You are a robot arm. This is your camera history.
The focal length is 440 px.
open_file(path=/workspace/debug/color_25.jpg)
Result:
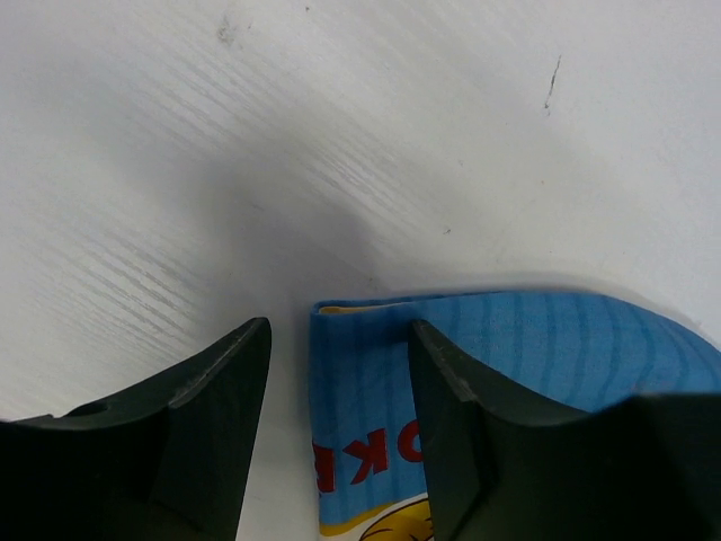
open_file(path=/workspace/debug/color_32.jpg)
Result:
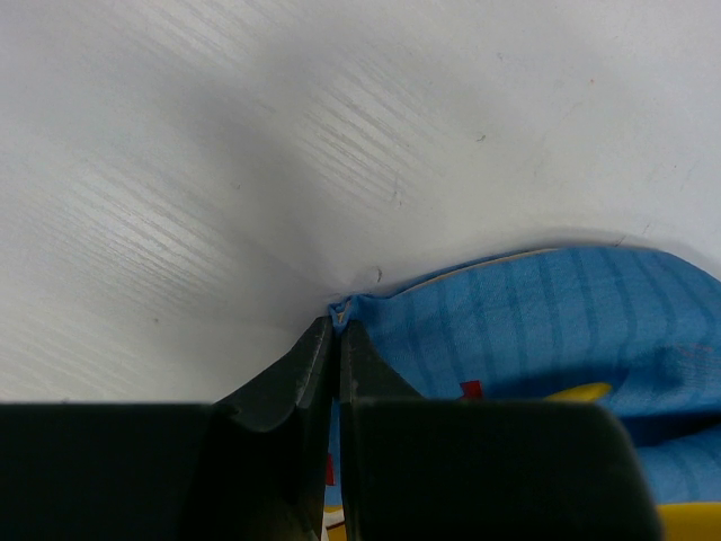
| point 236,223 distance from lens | 5.3 inches |
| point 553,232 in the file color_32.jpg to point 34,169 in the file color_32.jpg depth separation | 1.4 inches |
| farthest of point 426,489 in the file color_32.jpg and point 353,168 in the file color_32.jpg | point 353,168 in the file color_32.jpg |
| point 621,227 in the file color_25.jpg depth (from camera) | 6.8 inches |
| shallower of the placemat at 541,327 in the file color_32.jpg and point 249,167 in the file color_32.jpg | point 249,167 in the file color_32.jpg |
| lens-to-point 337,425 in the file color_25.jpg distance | 6.2 inches |
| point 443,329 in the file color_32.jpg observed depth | 5.9 inches |
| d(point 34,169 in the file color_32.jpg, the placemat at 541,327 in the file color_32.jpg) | 6.4 inches |
